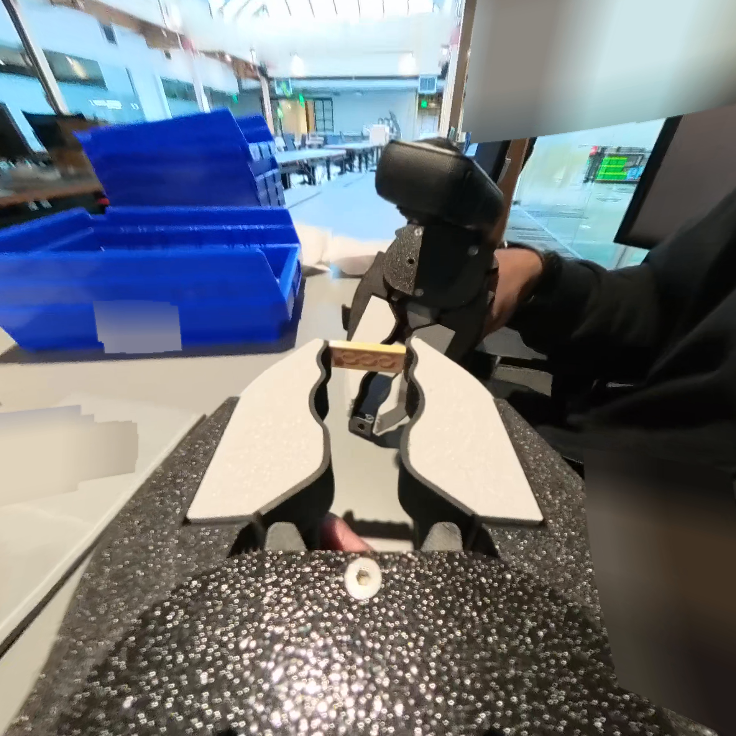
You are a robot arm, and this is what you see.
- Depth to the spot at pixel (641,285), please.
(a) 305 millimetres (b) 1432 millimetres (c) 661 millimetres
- (a)
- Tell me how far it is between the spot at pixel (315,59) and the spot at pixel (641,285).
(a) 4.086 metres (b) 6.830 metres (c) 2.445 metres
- (b)
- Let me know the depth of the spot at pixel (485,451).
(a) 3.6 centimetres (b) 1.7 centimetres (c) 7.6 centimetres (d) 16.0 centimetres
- (c)
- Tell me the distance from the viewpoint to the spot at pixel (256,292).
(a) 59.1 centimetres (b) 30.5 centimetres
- (b)
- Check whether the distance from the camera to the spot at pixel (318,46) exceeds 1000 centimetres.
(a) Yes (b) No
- (b)
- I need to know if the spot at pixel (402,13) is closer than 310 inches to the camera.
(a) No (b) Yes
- (b)
